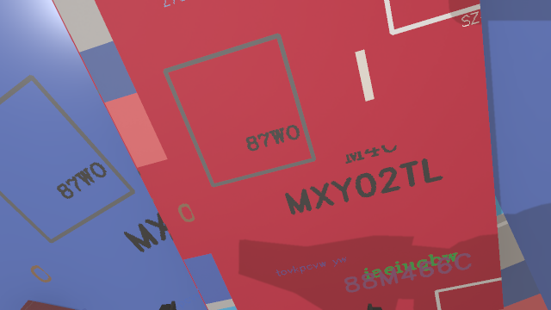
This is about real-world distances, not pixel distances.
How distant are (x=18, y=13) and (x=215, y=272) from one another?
0.123 meters

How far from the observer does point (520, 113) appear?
14.1 cm

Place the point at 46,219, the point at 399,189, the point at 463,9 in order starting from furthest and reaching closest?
the point at 46,219 → the point at 399,189 → the point at 463,9

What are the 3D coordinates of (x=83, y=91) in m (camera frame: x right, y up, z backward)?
(-0.074, 0.024, -0.143)

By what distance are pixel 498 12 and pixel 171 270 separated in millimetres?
171

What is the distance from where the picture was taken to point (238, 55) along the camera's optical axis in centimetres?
12.1

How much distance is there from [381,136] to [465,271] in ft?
0.237

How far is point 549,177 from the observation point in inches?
5.96

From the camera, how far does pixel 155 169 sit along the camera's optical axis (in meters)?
0.139

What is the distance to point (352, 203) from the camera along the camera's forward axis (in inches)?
5.58

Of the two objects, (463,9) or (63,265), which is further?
(63,265)

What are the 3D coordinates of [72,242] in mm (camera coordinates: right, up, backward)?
(-95, -41, -173)

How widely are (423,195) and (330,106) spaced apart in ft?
0.165

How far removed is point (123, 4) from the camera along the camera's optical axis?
0.378 ft

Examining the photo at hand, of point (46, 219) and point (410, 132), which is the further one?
point (46, 219)

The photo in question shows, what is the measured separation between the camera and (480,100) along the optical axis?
0.124 meters

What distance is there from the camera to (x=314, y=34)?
0.117 meters
